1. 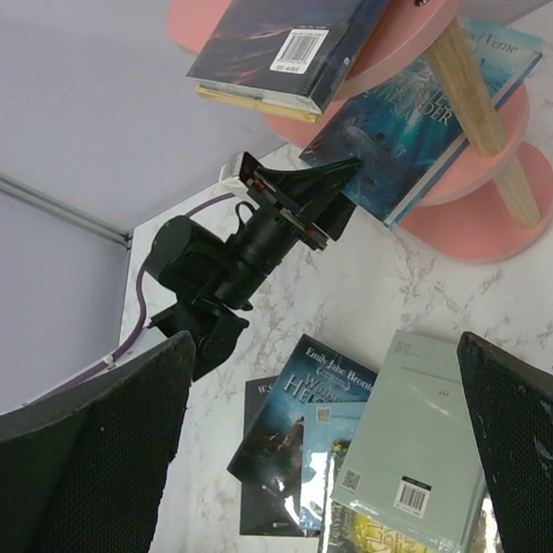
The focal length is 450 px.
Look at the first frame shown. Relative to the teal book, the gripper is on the left.
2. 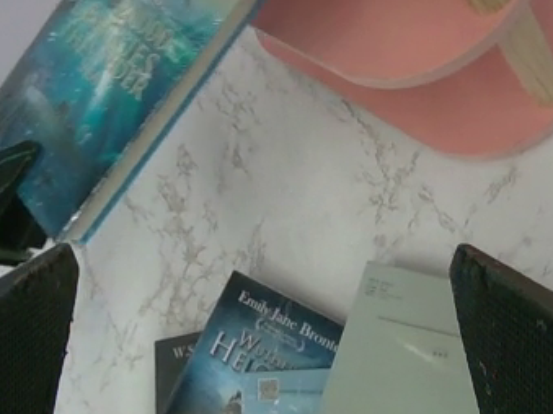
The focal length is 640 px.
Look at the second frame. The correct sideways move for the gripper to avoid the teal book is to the right.
